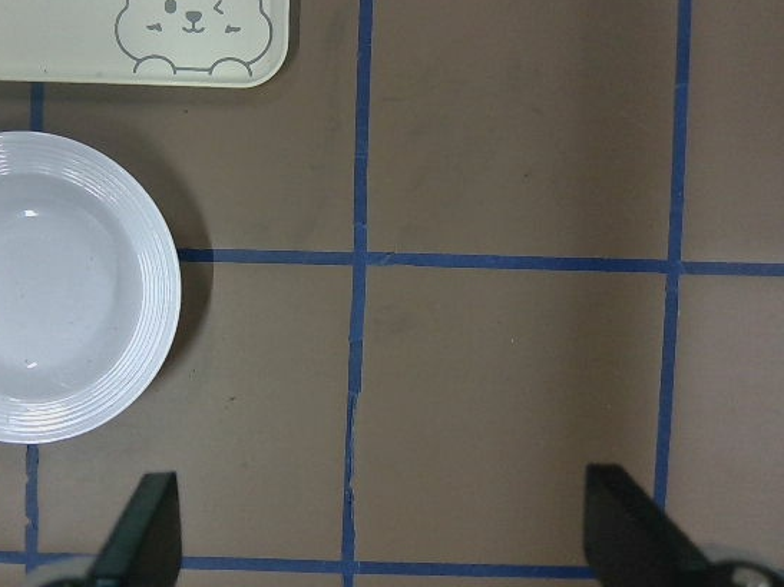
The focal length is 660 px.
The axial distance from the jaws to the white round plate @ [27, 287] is 0.34 metres.
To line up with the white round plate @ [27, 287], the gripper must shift left.
